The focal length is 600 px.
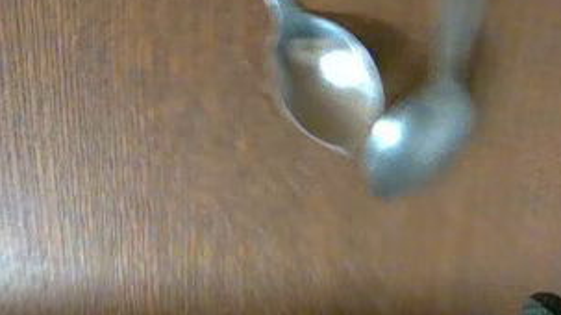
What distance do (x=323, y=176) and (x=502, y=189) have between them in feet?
0.193

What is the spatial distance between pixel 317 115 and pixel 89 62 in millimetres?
70

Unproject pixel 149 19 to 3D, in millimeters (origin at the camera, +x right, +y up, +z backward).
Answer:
(-38, 40, -169)

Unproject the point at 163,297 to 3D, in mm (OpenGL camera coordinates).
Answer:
(-40, -47, -203)

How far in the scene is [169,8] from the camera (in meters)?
0.168

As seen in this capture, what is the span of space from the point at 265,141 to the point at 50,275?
0.084 meters

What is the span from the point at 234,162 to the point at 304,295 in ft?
0.178

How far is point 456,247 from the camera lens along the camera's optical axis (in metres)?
0.207

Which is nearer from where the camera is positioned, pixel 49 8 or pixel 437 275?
pixel 49 8

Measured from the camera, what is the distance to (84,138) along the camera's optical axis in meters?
0.180

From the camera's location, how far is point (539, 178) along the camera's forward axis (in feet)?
0.656

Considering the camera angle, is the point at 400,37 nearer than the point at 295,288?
Yes

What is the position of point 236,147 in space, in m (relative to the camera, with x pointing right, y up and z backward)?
(-0.014, 0.003, -0.186)

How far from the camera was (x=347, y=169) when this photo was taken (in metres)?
0.192

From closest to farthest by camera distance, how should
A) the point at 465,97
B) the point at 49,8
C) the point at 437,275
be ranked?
the point at 49,8 → the point at 465,97 → the point at 437,275

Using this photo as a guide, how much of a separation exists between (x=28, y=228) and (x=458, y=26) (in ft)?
0.481

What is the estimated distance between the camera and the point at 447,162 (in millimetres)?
195

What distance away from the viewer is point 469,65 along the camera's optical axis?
183mm

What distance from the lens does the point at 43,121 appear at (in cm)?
17.6

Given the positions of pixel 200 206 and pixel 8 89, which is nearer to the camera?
pixel 8 89

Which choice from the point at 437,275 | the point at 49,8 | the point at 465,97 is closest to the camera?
the point at 49,8

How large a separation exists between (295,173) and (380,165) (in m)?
0.027

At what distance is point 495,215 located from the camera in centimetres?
20.3
